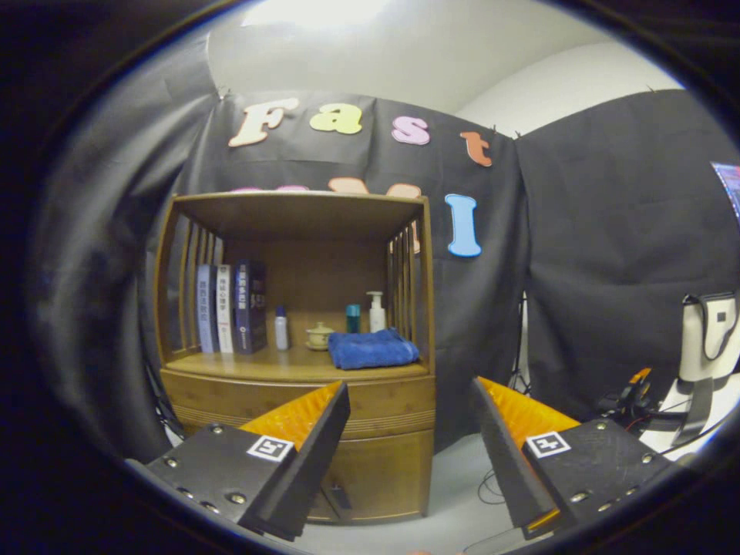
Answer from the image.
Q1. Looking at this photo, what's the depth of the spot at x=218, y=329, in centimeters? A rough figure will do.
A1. 55 cm from the camera.

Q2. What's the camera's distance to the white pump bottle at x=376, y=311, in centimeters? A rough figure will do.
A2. The camera is 68 cm from the white pump bottle at x=376, y=311.

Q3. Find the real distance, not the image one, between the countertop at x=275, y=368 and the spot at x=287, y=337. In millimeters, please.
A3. I'd say 199 mm.

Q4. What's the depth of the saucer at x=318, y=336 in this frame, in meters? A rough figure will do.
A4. It's about 0.62 m away.

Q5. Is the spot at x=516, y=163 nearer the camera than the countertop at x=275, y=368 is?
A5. No

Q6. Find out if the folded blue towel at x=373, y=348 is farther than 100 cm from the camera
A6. No

